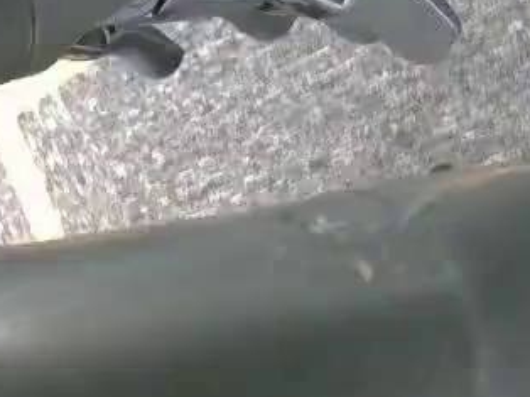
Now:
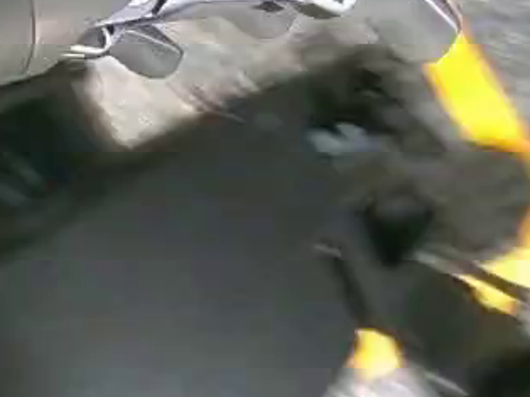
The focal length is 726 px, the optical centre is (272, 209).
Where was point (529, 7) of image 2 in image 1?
out of view
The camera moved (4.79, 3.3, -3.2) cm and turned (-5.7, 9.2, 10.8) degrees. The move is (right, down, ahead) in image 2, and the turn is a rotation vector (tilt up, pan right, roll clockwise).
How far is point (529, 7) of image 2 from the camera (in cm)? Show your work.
Match in image 1: out of view, so can't triangulate
Depth ≈ 49.2 cm
